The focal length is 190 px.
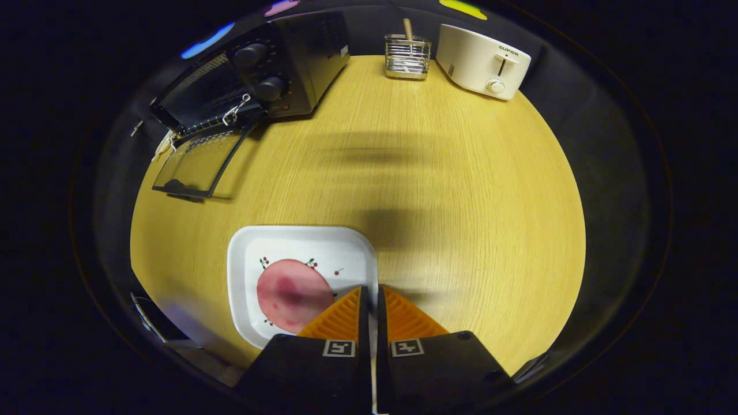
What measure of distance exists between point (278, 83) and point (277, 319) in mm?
313

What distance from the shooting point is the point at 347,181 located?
0.699ft

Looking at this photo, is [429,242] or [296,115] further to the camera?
[296,115]

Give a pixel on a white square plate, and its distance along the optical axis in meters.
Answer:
(242, 271), 0.165 meters

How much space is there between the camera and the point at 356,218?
0.649ft

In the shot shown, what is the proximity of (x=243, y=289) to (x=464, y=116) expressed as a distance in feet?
1.32

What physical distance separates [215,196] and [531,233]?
0.48 meters

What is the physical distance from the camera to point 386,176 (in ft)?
0.69

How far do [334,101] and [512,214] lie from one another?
0.32 meters

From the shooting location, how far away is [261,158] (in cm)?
22.9

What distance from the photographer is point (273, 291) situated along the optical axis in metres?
0.16

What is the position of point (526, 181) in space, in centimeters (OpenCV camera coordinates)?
(21.8, -4.8, 19.6)

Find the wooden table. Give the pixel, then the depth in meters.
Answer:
(432, 173), 0.206 meters

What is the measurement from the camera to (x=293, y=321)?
0.474 feet

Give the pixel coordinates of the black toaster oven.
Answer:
[277, 75]

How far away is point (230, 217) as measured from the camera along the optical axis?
212 millimetres

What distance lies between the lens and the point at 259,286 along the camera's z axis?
0.16 meters

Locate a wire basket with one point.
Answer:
(407,56)

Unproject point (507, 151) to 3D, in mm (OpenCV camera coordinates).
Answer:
(197, -99, 208)

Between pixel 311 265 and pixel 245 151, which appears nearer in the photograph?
pixel 311 265

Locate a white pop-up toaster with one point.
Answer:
(481, 60)
